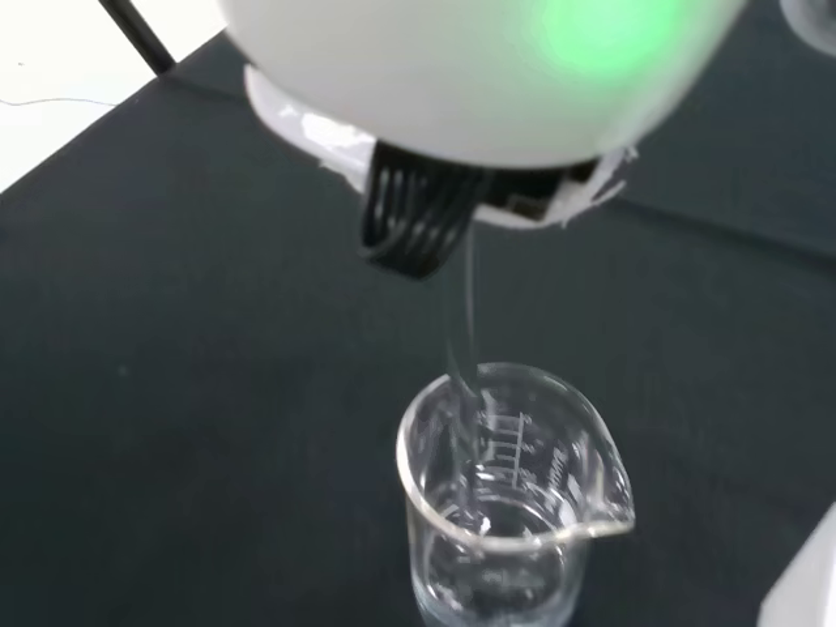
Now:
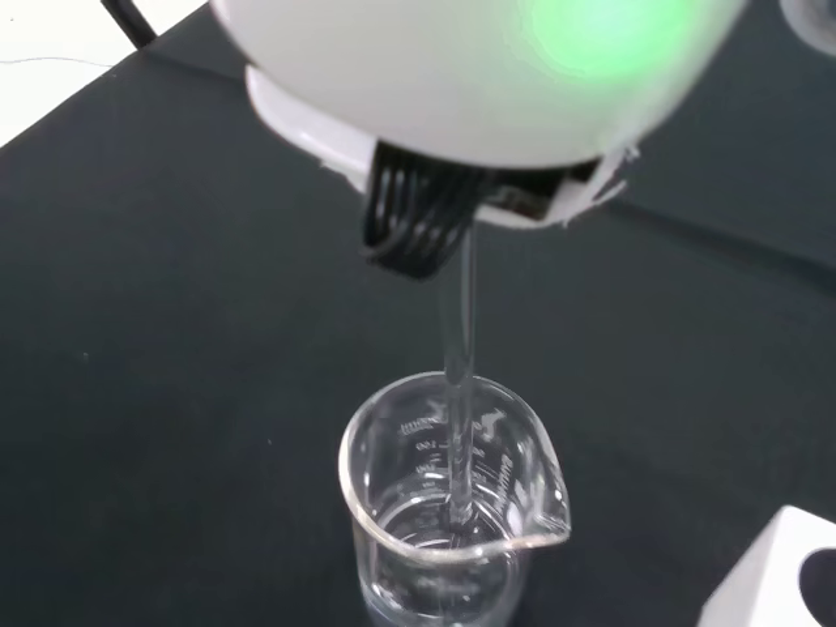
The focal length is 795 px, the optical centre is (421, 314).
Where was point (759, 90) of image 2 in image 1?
[774, 95]
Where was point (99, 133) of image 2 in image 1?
[124, 157]
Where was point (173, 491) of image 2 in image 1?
[215, 502]
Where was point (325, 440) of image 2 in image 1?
[364, 443]
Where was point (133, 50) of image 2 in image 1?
[154, 77]
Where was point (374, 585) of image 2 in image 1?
[428, 585]
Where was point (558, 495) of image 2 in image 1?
[620, 483]
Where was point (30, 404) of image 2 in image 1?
[68, 421]
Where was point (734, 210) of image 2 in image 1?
[759, 211]
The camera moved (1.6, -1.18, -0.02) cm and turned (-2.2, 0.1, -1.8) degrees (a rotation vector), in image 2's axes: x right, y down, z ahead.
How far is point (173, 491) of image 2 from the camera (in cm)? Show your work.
Same point in image 1: (215, 502)
Lens distortion: small
Without the rotation = (215, 502) rotated by (2.2, -0.1, 1.8) degrees = (210, 464)
Disparity in x = 210 − 173 = 37 px
Pixels from centre = 210 − 421 = -211 px
Depth = (focal length × move right − pixels from centre × move ahead) ÷ disparity = (795 × 1.6 − (-211) × (-0.02)) ÷ 37 = (1272 − 4.22) ÷ 37 = 1267.78 ÷ 37 = 34.3 cm
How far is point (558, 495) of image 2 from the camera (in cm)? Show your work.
Same point in image 1: (620, 483)
Lens distortion: small
Without the rotation = (620, 483) rotated by (2.2, -0.1, 1.8) degrees = (612, 457)
Disparity in x = 612 − 558 = 54 px
Pixels from centre = 612 − 421 = 191 px
Depth = (focal length × move right − pixels from centre × move ahead) ÷ disparity = (795 × 1.6 − 191 × (-0.02)) ÷ 54 = (1272 − (-3.82)) ÷ 54 = 1275.82 ÷ 54 = 23.6 cm
